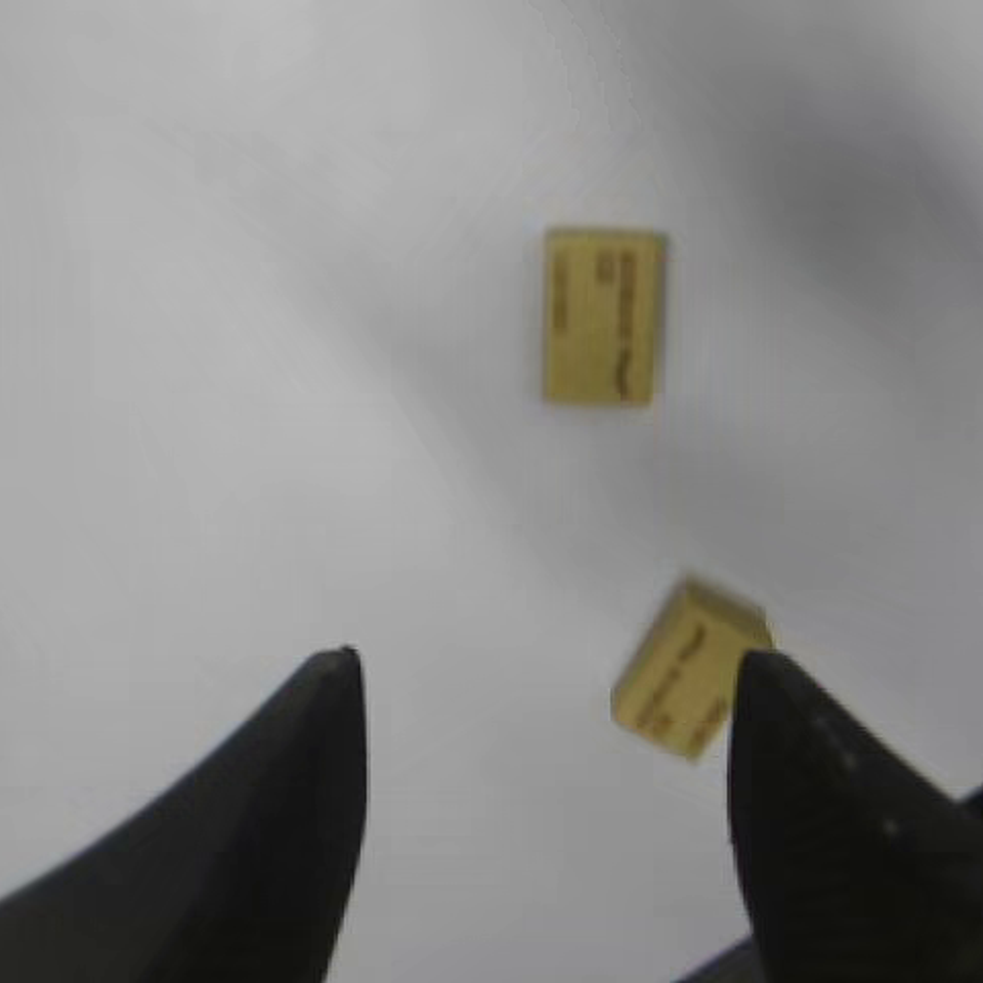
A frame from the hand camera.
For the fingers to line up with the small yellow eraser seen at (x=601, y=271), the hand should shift 0.011 m to the right.
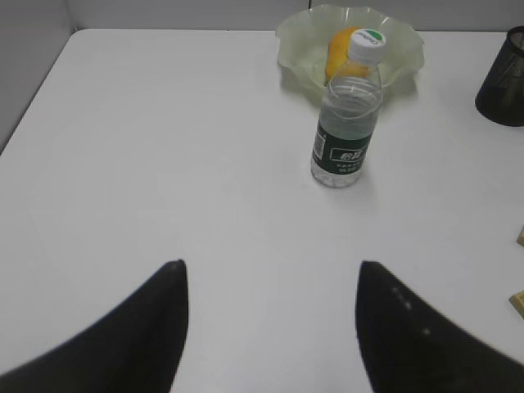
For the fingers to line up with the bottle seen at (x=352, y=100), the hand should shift 0.079 m to the right.
